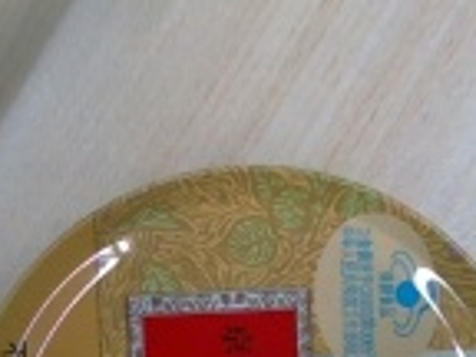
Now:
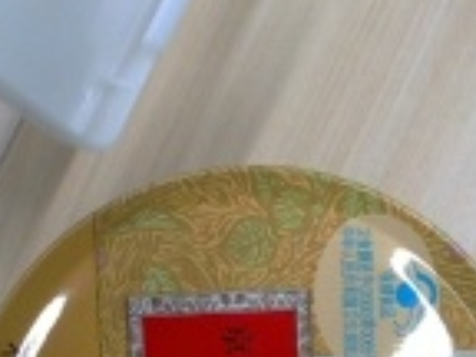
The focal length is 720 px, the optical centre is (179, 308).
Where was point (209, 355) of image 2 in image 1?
moved
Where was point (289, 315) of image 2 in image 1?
moved
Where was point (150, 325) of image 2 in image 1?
moved
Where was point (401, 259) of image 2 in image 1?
moved
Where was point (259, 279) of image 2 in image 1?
moved
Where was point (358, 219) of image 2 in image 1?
moved
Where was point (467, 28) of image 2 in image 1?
out of view
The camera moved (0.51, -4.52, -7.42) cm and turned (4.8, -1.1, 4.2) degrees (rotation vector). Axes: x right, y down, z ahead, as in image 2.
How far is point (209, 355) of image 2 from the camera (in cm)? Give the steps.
In image 1: it moved, so can't triangulate
Estimated depth ≈ 7.8 cm
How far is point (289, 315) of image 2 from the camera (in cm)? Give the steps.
In image 1: it moved, so can't triangulate
Estimated depth ≈ 7.8 cm
